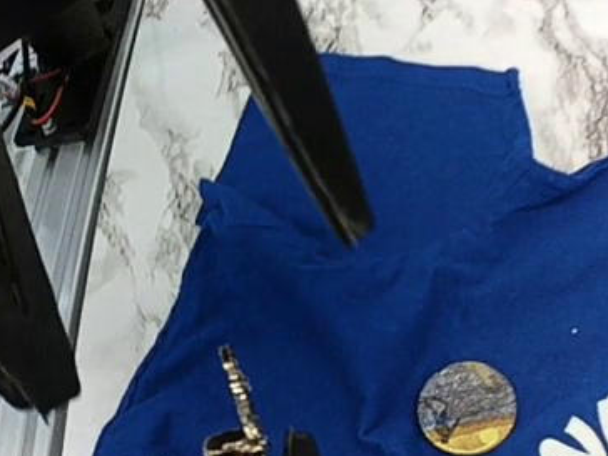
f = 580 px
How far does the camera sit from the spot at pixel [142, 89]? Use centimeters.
39.9 centimeters.
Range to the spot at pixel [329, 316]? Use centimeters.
27.1 centimeters.
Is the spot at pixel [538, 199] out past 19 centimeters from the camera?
Yes.
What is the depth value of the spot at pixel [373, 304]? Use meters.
0.270 meters.
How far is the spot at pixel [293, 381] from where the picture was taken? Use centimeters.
25.9 centimeters.
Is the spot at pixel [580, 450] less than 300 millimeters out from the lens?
Yes.
